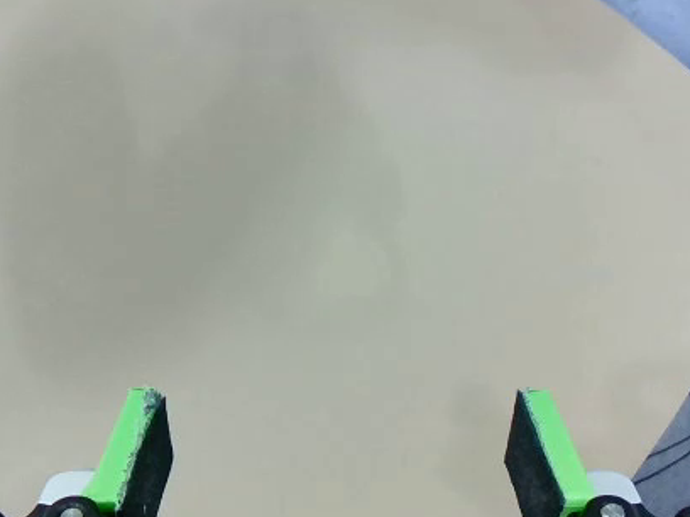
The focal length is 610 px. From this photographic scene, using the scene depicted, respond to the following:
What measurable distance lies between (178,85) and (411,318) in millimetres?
237

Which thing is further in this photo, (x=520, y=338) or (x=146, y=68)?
(x=146, y=68)

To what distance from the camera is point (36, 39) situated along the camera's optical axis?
1.446 feet

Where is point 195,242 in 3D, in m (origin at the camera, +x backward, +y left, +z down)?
(-0.390, 0.097, -0.010)

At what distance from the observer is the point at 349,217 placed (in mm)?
396

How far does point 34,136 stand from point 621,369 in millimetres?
448

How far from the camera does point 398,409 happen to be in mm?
360

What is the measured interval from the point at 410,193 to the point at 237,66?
15.9 cm

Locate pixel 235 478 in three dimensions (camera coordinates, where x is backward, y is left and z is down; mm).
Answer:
(-346, 64, 133)

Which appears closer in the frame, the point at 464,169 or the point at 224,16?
the point at 464,169

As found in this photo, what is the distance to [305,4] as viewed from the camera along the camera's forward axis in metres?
0.447

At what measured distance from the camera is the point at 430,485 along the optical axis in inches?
13.64

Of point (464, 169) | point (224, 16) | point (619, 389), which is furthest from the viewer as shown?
point (224, 16)

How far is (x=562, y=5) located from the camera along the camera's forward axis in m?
0.450

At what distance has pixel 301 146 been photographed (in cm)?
41.0

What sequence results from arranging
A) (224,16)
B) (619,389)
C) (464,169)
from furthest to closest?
(224,16)
(464,169)
(619,389)

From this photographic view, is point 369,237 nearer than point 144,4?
Yes

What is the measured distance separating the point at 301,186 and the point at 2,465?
0.907 feet

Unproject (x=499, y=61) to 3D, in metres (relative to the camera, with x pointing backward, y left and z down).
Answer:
(-0.432, -0.117, -0.147)

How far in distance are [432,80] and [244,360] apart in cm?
23.6

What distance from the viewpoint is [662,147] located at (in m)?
0.415

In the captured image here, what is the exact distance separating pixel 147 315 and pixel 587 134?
1.085ft

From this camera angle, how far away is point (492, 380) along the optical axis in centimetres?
36.5
